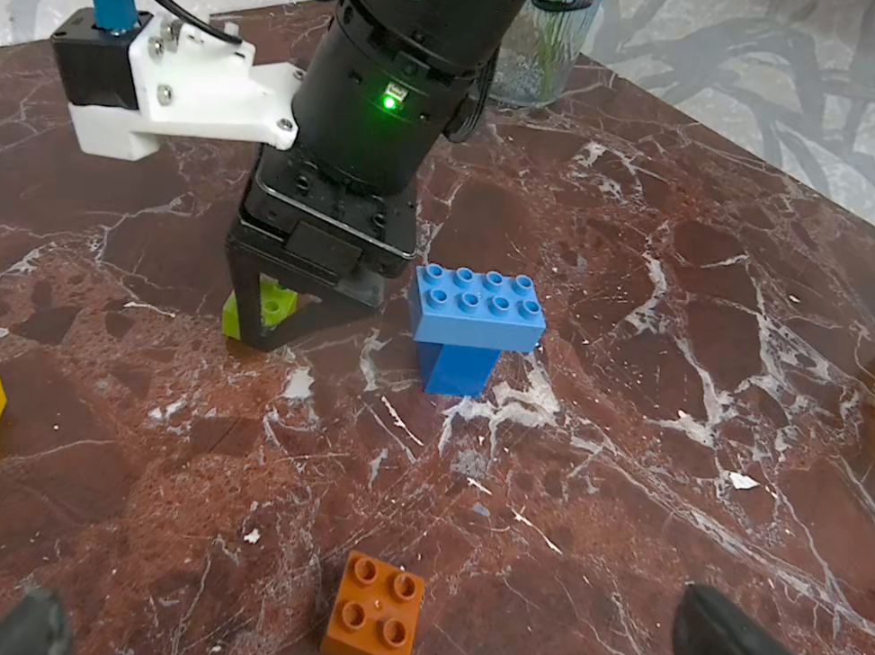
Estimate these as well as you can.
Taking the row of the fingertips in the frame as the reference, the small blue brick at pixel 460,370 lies above it.
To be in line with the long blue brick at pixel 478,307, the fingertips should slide 5.3 centimetres to the right.
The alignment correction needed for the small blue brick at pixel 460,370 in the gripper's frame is 4.7 centimetres to the right and 9.8 centimetres down.
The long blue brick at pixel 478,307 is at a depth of 29.6 centimetres.
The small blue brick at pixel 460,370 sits 31.7 centimetres from the camera.
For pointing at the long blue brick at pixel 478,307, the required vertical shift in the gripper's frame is down.
